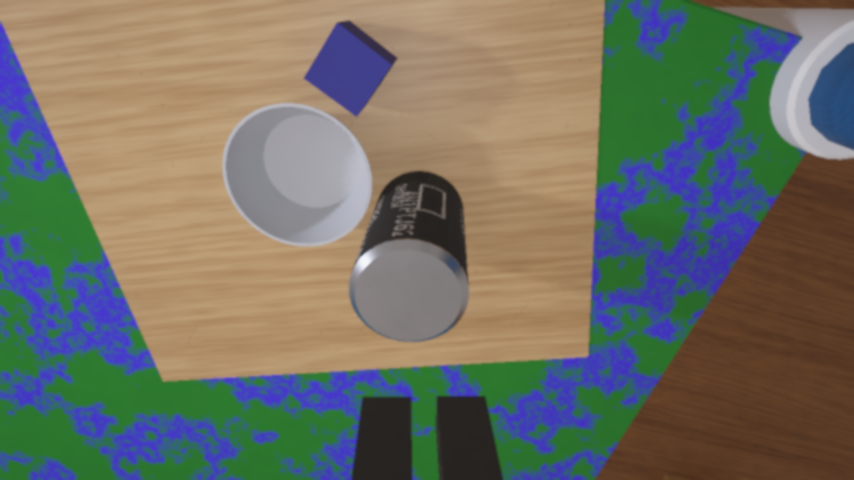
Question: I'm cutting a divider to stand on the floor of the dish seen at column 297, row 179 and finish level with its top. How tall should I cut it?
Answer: ~36mm

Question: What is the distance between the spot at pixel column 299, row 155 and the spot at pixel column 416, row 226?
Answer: ~133mm

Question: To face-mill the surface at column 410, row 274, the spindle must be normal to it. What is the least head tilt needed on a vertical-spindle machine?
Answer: ~0°

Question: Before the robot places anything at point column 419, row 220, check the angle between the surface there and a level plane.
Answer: ~90°

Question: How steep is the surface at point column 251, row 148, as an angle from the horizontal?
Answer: ~69°

